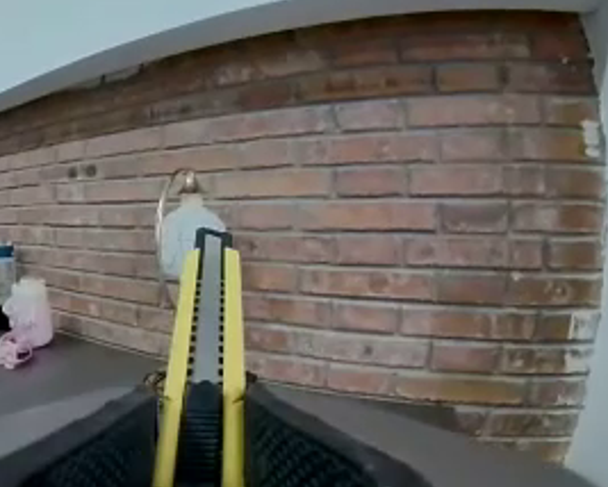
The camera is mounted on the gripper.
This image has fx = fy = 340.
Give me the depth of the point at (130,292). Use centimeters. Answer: 71.1 cm.
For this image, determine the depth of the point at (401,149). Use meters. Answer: Close to 0.588 m.
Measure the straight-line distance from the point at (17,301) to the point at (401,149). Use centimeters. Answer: I get 86.9 cm.
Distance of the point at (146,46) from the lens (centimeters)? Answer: About 55.4 cm.
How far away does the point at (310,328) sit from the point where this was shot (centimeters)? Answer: 63.8 cm or so.
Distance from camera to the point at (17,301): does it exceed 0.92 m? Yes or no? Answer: no
